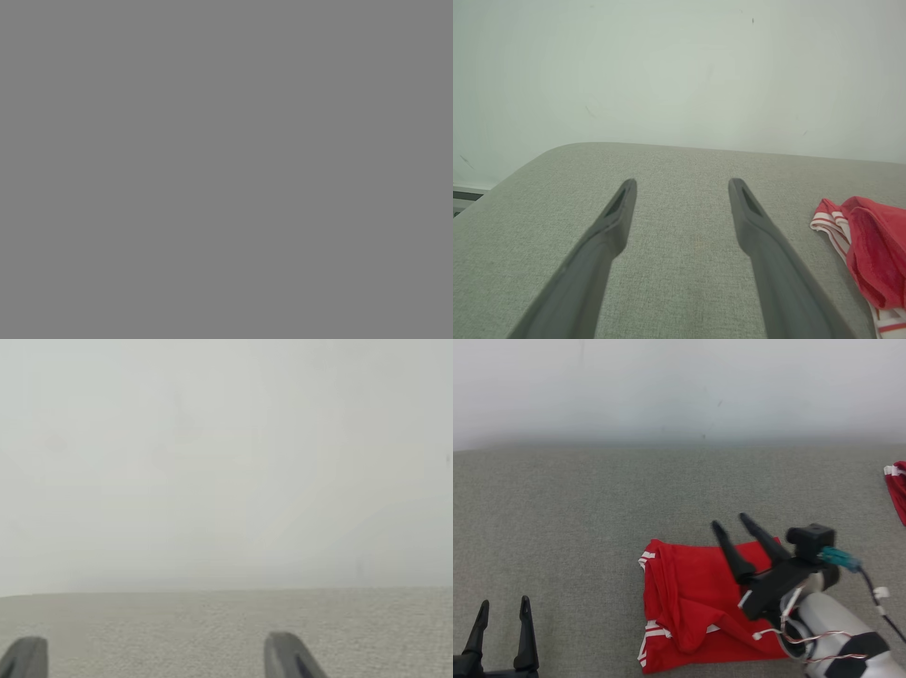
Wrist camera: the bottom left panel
Q: Please compute the straight-line distance between the spot at (126, 608) and the spot at (76, 674). [cm] Digits only.
A: 9.1
Q: From where this photo was taken, how far away is the spot at (195, 524)? [cm] Digits only.
A: 63.9
Q: Who's farther from the camera here, the spot at (27, 449) or the spot at (126, 608)?
A: spot at (27, 449)
Q: Depth reading at the spot at (2, 585)? [cm] Digits only.
A: 83.2
Q: For this image, determine the depth of the spot at (359, 468). [cm] Digits only.
A: 53.6
Q: Can you see whether the spot at (377, 497) or the spot at (76, 674) is farther from the camera?
A: spot at (377, 497)
